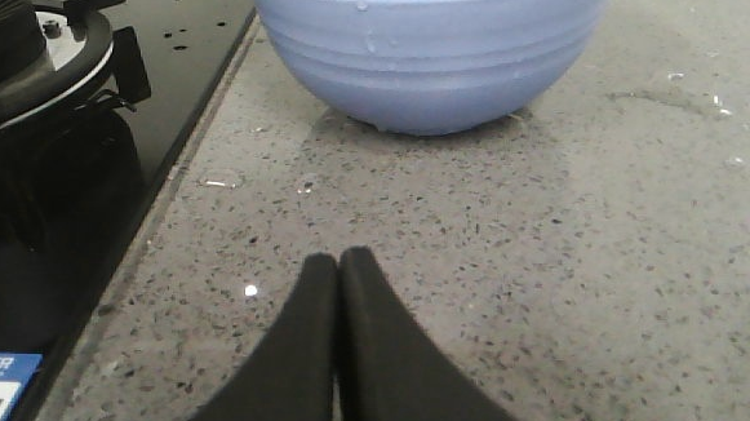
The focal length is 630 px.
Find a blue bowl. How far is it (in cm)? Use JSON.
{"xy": [440, 10], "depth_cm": 19.0}
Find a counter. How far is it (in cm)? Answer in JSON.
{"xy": [544, 256], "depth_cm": 19.7}
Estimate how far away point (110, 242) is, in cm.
21.0
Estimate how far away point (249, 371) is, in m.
0.076
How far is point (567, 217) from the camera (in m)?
0.212
